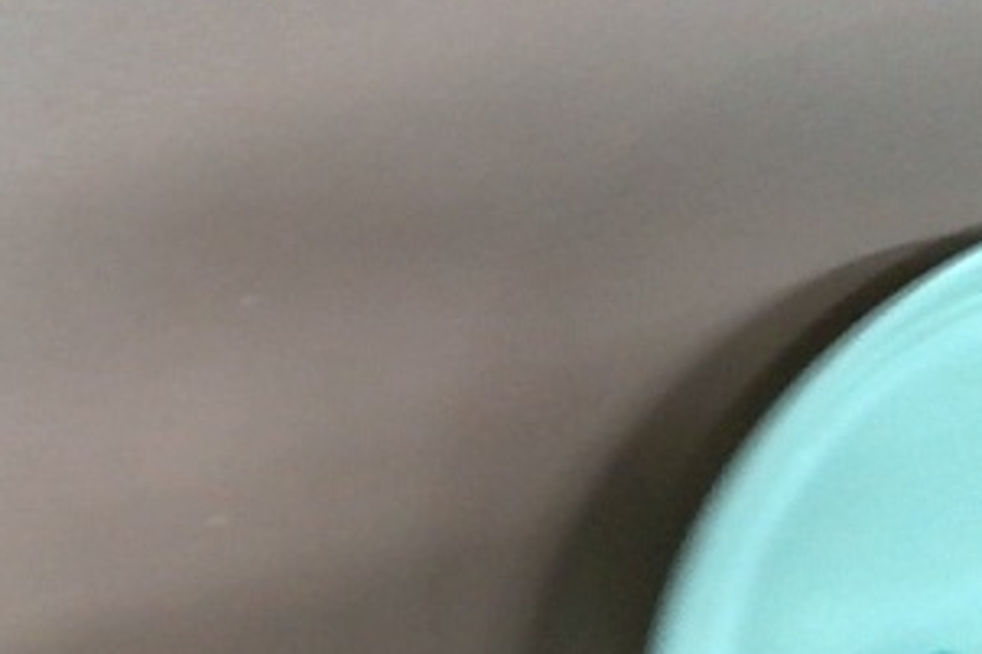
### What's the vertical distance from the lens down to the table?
0.222 m.

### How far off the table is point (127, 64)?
0.000 m.

